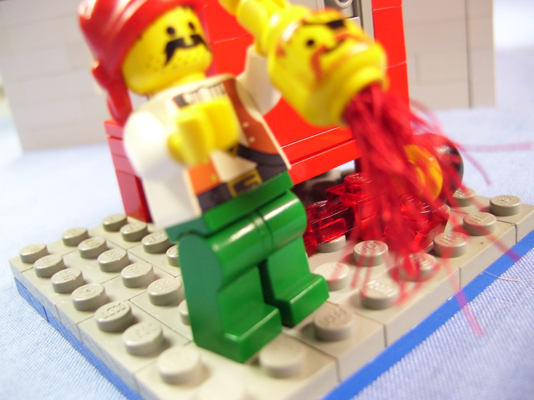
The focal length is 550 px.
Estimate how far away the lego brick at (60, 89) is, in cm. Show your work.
Edges: (19, 92), (98, 85)
True size ≈ 3.0 cm
Size in pixels = √((98 - 19)² + (92 - 85)²) = 79 px
Depth = focal length · true size / size in pixels = 550 · 3.0 / 79 = 20.9 cm
